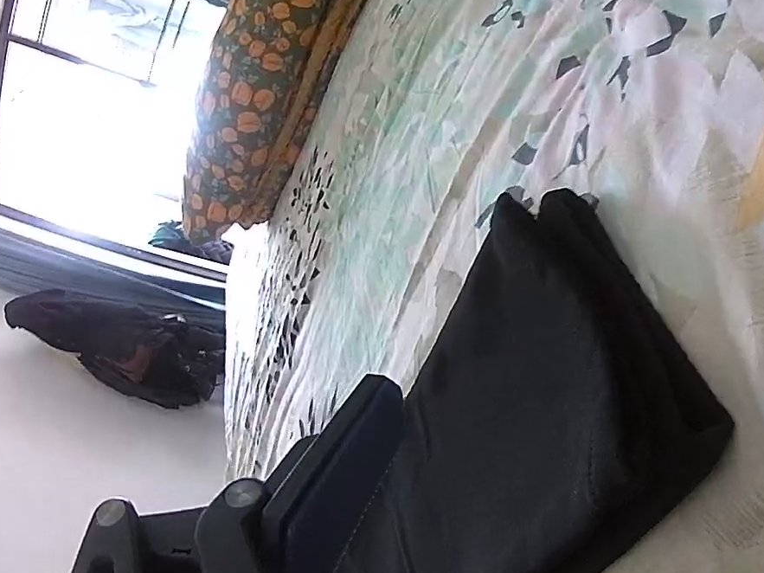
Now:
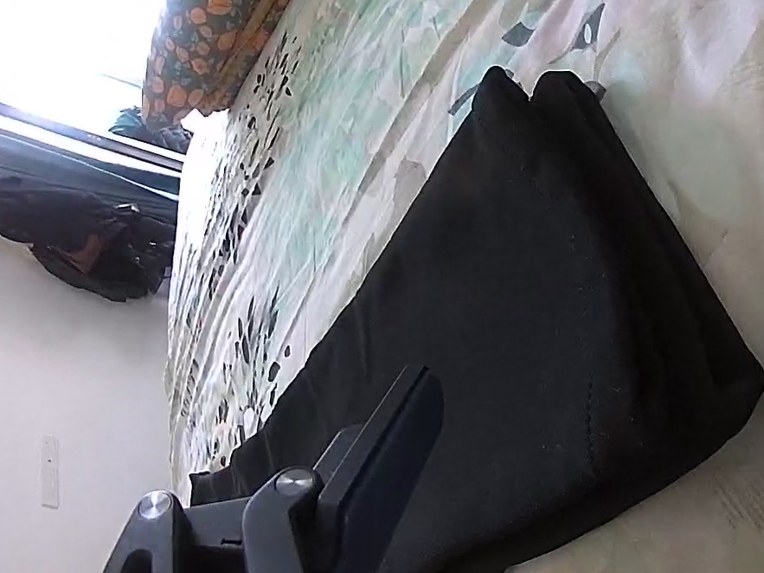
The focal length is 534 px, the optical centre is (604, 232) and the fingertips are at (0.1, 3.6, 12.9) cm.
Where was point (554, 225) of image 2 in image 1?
[563, 319]
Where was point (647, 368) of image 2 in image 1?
[634, 423]
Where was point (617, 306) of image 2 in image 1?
[610, 378]
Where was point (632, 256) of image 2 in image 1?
[623, 337]
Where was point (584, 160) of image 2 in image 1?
[582, 264]
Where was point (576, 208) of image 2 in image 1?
[577, 304]
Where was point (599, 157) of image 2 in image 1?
[593, 261]
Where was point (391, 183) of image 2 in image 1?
[432, 290]
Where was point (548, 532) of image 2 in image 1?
[578, 566]
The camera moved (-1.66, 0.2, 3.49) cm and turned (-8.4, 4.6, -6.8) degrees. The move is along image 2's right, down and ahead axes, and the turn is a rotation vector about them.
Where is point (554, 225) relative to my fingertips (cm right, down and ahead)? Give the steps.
Same point in image 1: (563, 319)
Lens distortion: small
Corrected for the turn = (563, 319) rotated by (8.4, -4.6, 6.8) degrees = (515, 233)
Disparity in x = 515 - 554 = -39 px
Pixels from centre = 515 - 604 = -89 px
Depth = (focal length * move right - pixels from centre * move ahead) / disparity = (534 * (-1.66) - (-89) * 3.49) / (-39) = (-886.44 - (-310.61)) / (-39) = -575.83 / (-39) = 14.8 cm
Right of the camera = (x - centre x) * depth / focal length = (554 - 604) * 14.8 / 534 = -1.4 cm
Down from the camera = (y - centre y) * depth / focal length = (225 - 232) * 14.8 / 534 = -0.2 cm
Offset = (right, down, depth) - fingertips = (-1.4, -0.2, 14.8) - (0.1, 3.6, 12.9) = (-1.5, -3.8, 1.9) cm
Between the fingers? no
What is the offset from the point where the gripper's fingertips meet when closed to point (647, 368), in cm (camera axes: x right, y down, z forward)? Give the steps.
Same point in image 1: (634, 423)
Lens distortion: small
Corrected for the turn = (634, 423) rotated by (8.4, -4.6, 6.8) degrees = (573, 338)
Disparity in x = 573 - 647 = -74 px
Pixels from centre = 573 - 604 = -31 px
Depth = (focal length * move right - pixels from centre * move ahead) / disparity = (534 * (-1.66) - (-31) * 3.49) / (-74) = (-886.44 - (-108.19)) / (-74) = -778.25 / (-74) = 10.5 cm
Right of the camera = (x - centre x) * depth / focal length = (647 - 604) * 10.5 / 534 = 0.8 cm
Down from the camera = (y - centre y) * depth / focal length = (368 - 232) * 10.5 / 534 = 2.7 cm
Offset = (right, down, depth) - fingertips = (0.8, 2.7, 10.5) - (0.1, 3.6, 12.9) = (0.7, -0.9, -2.4) cm
Between the fingers? maybe
